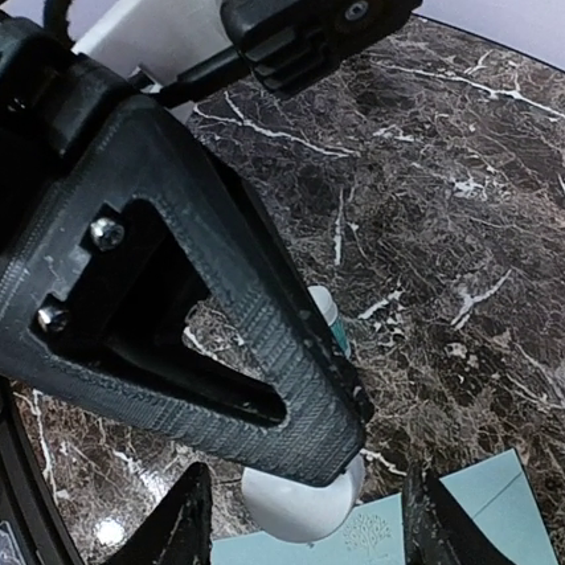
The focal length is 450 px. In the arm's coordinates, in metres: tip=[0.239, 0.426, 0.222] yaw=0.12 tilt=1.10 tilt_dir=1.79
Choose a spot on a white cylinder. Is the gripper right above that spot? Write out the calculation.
White cylinder: at (295, 512)
Going straight down, the gripper lands at: (306, 482)
Gap right in the picture ≈ -0.001 m
Gap up in the picture ≈ -0.008 m
Picture right, in the arm's axes = (cos(yaw), sin(yaw)) = (cos(0.12), sin(0.12)) = (0.993, 0.120)
Picture up, in the arm's axes = (-sin(yaw), cos(yaw)) = (-0.120, 0.993)
Move = gap right × picture right + gap up × picture up = -0.001 × (0.993, 0.120) + (-0.008) × (-0.120, 0.993) = (0.000, -0.008) m
New position = tip + move = (0.239, 0.426) + (0.000, -0.008) = (0.239, 0.418) m
Length of the move = √(0.000² + (-0.008)²) = 0.008 m
Lined up (within 0.02 m)? 0.008 < 0.02, so yes
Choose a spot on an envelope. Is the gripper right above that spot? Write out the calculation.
Envelope: at (492, 490)
Going straight down, the gripper lands at: (306, 482)
Gap right in the picture ≈ 0.083 m
Gap up in the picture ≈ 0.012 m
Picture right, in the arm's axes = (cos(yaw), sin(yaw)) = (cos(0.12), sin(0.12)) = (0.993, 0.120)
Picture up, in the arm's axes = (-sin(yaw), cos(yaw)) = (-0.120, 0.993)
Move = gap right × picture right + gap up × picture up = 0.083 × (0.993, 0.120) + 0.012 × (-0.120, 0.993) = (0.081, 0.022) m
New position = tip + move = (0.239, 0.426) + (0.081, 0.022) = (0.320, 0.448) m
Length of the move = √(0.081² + 0.022²) = 0.084 m
Lined up (within 0.02 m)? 0.084 ≥ 0.02, so no
